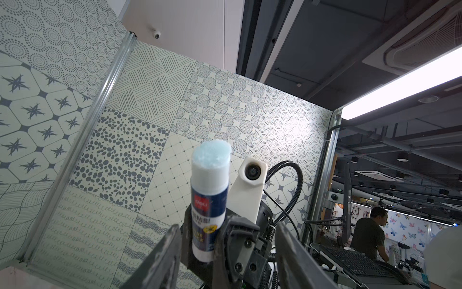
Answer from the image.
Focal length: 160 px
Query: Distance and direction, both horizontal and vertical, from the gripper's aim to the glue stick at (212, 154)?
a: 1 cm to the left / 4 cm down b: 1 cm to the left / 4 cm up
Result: b
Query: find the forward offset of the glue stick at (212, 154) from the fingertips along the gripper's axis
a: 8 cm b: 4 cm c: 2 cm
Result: c
